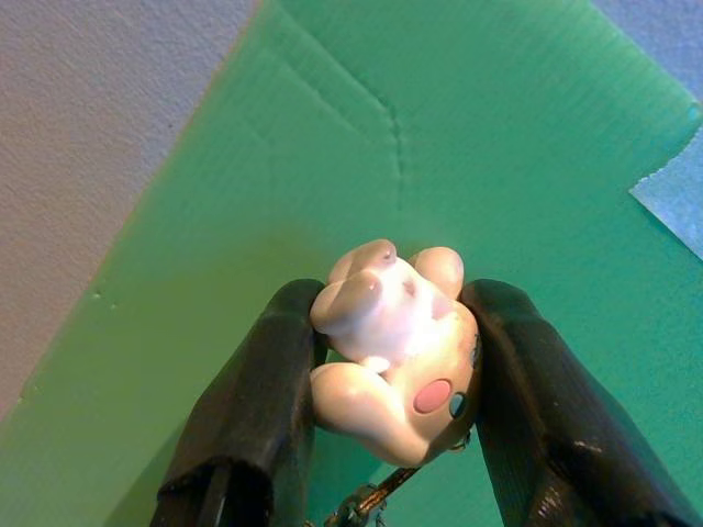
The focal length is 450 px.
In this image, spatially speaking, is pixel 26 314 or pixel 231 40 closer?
pixel 231 40

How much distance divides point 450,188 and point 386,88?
0.083 feet

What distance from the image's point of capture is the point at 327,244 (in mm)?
107

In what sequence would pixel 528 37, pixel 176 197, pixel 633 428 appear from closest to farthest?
1. pixel 633 428
2. pixel 528 37
3. pixel 176 197

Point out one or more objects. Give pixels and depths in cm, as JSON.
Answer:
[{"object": "white rubbery charm", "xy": [394, 352], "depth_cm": 7.8}]

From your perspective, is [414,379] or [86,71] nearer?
[414,379]

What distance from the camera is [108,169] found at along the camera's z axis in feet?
0.390

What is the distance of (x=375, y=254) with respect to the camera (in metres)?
0.085

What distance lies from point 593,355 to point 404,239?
50mm

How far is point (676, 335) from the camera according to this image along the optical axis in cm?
9.8

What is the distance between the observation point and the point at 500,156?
9.4 cm

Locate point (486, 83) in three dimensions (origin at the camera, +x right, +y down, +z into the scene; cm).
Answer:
(2.7, -3.6, 9.0)

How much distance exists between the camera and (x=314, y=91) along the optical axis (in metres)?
0.098

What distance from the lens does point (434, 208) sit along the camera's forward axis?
3.90 inches

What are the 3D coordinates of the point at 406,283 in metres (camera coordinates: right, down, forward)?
(0.009, 0.003, 0.080)

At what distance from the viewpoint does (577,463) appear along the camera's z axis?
0.188 feet
